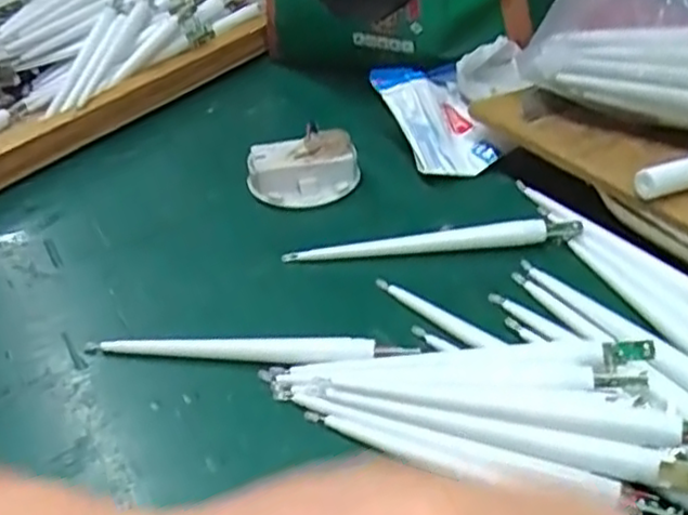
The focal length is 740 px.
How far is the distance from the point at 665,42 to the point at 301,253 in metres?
0.20

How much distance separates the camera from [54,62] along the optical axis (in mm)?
536

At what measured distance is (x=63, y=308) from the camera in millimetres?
347

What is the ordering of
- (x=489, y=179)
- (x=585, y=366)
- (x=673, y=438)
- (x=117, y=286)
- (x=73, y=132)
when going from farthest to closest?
1. (x=73, y=132)
2. (x=489, y=179)
3. (x=117, y=286)
4. (x=585, y=366)
5. (x=673, y=438)

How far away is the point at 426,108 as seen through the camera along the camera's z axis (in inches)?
17.45

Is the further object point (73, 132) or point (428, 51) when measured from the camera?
point (428, 51)

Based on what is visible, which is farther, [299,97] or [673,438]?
[299,97]

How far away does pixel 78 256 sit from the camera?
14.93 inches

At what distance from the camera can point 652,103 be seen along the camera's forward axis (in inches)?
14.18

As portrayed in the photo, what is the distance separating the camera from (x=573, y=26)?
15.23 inches

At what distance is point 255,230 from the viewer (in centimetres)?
39.4

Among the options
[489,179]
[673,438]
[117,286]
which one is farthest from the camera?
[489,179]

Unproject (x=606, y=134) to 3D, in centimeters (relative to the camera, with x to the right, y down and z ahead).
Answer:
(13.3, -6.3, 38.5)

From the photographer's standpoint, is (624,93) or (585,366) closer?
(585,366)

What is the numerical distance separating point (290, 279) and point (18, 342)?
0.422 feet

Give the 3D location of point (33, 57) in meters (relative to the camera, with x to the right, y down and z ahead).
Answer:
(-0.224, -0.144, 0.524)

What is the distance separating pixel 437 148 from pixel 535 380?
0.619 ft

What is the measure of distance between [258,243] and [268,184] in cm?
4.1

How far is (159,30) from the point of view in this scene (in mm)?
524

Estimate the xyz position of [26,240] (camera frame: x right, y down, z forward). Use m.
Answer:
(-0.174, -0.009, 0.397)

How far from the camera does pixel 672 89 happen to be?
352 millimetres

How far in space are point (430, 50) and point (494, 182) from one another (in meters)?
0.14

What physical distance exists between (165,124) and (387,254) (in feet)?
0.73
